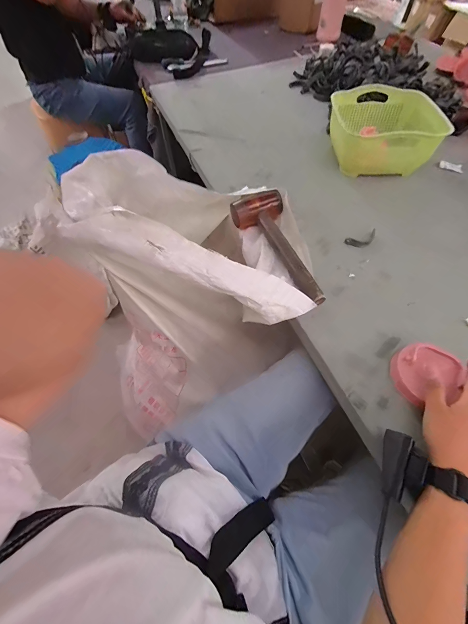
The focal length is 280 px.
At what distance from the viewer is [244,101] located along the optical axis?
0.92m

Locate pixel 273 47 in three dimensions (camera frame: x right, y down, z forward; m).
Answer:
(0.175, -1.169, 1.234)

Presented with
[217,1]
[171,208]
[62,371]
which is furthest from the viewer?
[217,1]

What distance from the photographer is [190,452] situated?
1.313 ft

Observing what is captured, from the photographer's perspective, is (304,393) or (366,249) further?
(366,249)

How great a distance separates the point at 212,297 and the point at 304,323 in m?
0.25

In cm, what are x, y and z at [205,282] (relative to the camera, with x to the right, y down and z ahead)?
(-4.7, -4.7, 45.3)

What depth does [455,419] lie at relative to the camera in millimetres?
331

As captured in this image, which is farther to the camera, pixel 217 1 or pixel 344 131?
pixel 217 1

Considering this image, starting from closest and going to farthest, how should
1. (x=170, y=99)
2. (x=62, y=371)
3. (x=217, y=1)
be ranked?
(x=62, y=371)
(x=170, y=99)
(x=217, y=1)

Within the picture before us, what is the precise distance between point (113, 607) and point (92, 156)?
69.5 centimetres

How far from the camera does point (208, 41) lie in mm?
1149

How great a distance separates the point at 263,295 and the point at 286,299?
0.04 meters

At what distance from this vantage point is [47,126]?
1567mm

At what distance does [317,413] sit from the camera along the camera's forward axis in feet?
1.58

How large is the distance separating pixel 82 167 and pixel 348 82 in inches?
32.92

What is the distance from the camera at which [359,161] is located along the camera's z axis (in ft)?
2.14

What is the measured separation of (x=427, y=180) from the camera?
2.199 feet

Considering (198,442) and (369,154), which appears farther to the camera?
(369,154)

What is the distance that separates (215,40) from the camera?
1149 millimetres

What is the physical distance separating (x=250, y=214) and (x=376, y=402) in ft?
1.32

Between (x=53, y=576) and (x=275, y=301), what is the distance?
378 millimetres

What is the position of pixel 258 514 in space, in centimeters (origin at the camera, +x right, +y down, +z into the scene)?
(3.1, 25.1, 34.6)
